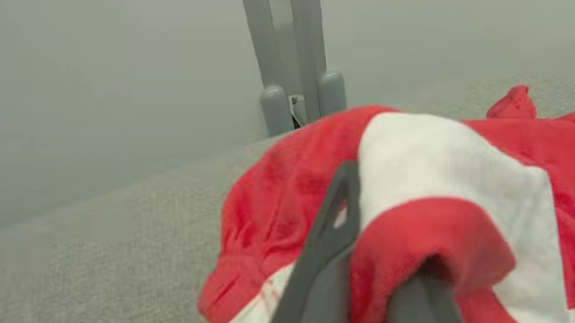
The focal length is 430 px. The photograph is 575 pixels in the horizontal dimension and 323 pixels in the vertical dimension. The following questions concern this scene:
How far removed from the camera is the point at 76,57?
1.656ft

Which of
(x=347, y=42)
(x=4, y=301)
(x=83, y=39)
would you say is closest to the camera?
(x=4, y=301)

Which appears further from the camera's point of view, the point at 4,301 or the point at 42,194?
the point at 42,194

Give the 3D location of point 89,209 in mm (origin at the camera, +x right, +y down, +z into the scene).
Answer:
(-141, 34, 329)

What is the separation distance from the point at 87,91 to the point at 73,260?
299mm

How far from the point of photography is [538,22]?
675 mm

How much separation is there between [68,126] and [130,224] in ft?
0.99

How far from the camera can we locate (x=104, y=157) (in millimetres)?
590

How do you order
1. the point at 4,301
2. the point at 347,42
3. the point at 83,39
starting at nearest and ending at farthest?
the point at 4,301 < the point at 83,39 < the point at 347,42

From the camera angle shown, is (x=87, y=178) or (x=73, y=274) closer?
(x=73, y=274)

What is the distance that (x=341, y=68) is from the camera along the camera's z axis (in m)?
0.61

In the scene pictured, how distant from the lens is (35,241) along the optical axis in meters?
0.31

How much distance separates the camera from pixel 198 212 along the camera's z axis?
11.93 inches

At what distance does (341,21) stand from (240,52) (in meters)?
0.14

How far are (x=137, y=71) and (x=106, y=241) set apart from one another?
29.3cm

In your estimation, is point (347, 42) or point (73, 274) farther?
point (347, 42)

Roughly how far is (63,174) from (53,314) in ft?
1.22

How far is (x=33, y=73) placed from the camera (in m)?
0.50

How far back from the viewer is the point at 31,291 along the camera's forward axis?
276mm

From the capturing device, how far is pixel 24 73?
49.9 cm

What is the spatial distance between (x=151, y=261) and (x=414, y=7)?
0.50 m

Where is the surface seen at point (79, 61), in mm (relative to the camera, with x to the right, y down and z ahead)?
(-230, -114, 509)

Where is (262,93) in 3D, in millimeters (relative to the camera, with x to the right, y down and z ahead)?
(-32, -97, 606)
